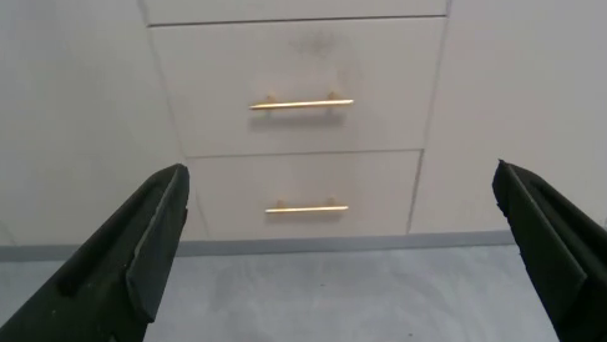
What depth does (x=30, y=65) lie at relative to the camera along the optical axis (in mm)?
590

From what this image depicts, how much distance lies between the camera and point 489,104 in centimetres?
63.4

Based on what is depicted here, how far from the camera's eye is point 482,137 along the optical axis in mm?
676

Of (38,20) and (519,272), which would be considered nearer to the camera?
(38,20)

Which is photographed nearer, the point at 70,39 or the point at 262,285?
the point at 70,39

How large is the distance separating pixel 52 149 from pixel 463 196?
73.0 centimetres

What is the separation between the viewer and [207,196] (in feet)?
2.503

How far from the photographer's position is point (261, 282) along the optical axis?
0.820 m

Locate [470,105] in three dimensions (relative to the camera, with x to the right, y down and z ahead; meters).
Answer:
(0.262, -0.102, 0.635)

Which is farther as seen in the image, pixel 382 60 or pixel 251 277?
pixel 251 277

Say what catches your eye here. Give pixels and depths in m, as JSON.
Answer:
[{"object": "drawers", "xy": [304, 85], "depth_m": 0.612}]

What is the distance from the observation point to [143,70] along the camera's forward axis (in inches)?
23.47

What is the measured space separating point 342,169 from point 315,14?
274mm

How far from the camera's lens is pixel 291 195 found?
29.97 inches

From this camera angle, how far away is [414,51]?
57.6 cm

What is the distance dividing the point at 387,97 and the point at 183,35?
30.6cm

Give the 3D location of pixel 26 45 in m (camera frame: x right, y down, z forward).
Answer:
(-0.379, -0.172, 0.571)

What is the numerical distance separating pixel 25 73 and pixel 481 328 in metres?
0.851
